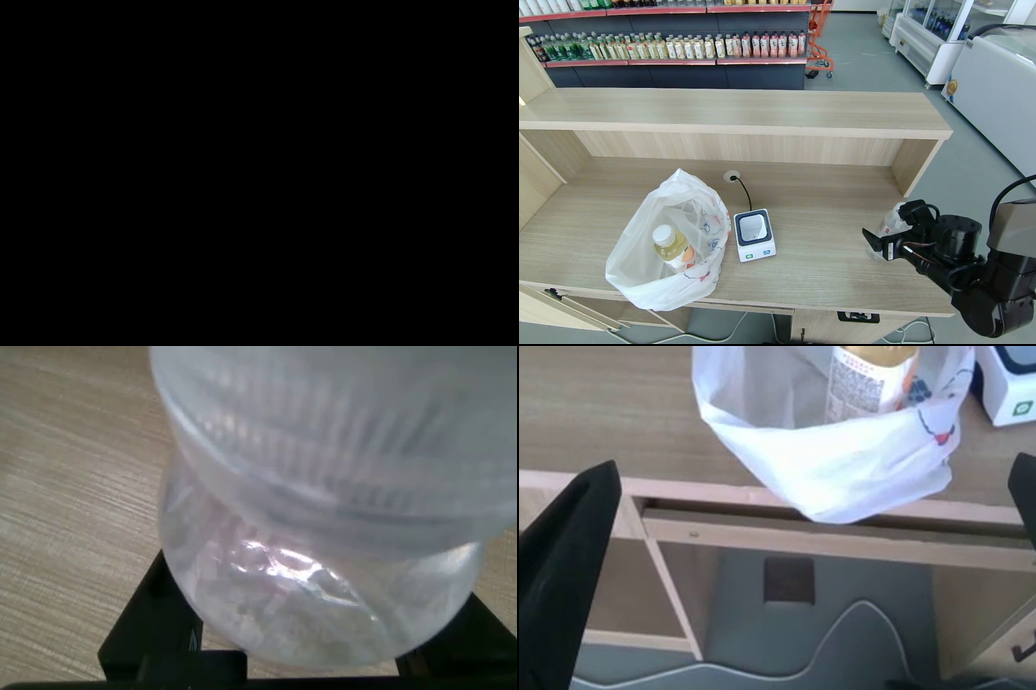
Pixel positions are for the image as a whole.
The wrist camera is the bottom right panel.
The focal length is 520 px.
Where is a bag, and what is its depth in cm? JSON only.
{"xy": [811, 463], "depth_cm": 35.3}
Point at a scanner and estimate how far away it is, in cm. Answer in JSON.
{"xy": [1032, 356], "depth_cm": 45.1}
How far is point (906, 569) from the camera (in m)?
1.126
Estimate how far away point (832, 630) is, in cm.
104.5
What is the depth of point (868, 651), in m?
1.019
